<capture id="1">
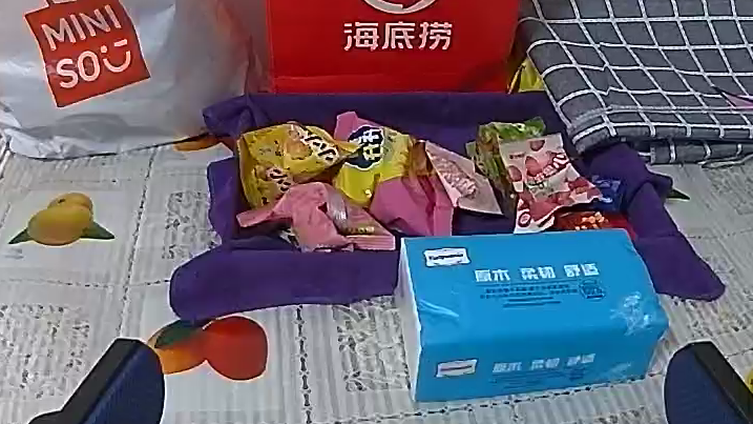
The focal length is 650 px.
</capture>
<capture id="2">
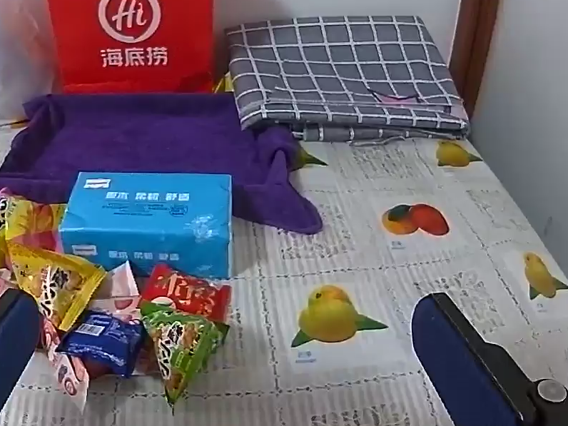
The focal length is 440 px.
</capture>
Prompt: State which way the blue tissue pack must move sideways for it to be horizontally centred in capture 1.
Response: Left.

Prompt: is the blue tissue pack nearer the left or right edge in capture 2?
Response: Left.

